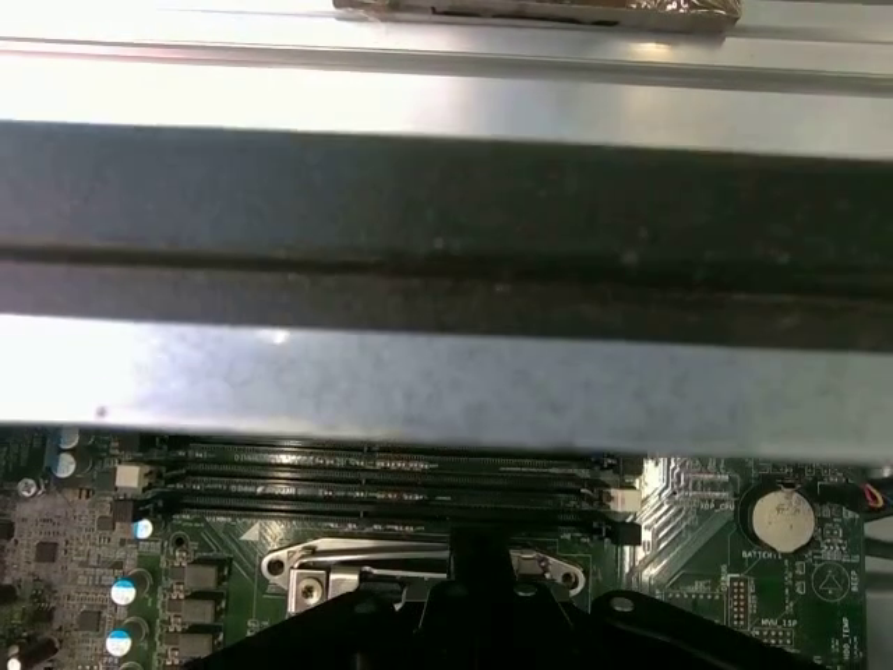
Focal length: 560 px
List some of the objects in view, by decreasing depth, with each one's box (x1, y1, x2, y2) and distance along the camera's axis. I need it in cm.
1. green computer motherboard: [0, 429, 866, 670]; 17.6 cm
2. silver metal bar: [294, 546, 449, 568]; 17.3 cm

